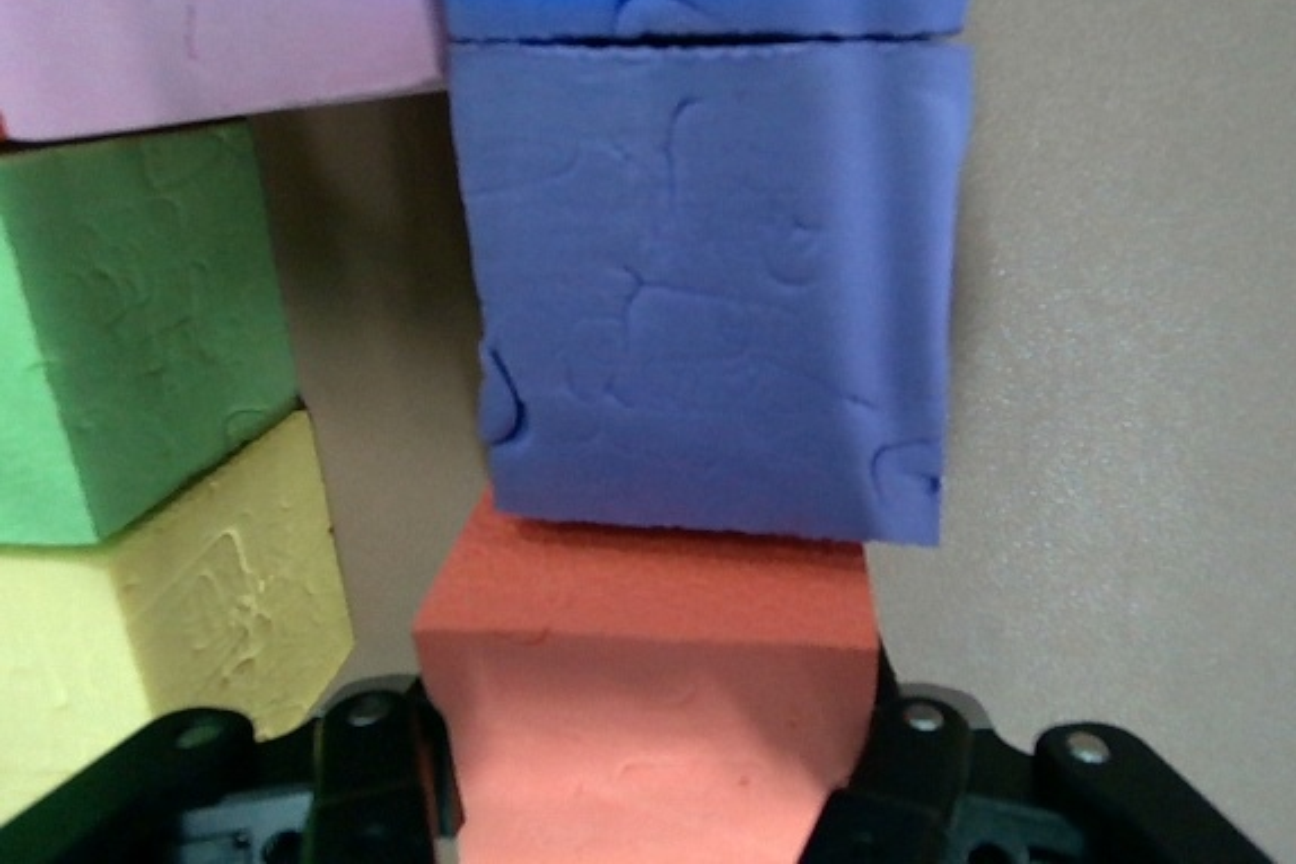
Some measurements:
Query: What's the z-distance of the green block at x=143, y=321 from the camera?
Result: ~14.0 cm
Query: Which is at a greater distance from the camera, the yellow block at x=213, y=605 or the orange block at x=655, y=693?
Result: The yellow block
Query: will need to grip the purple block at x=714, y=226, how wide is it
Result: ~5.7 cm
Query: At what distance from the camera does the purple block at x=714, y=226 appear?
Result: ~10.2 cm
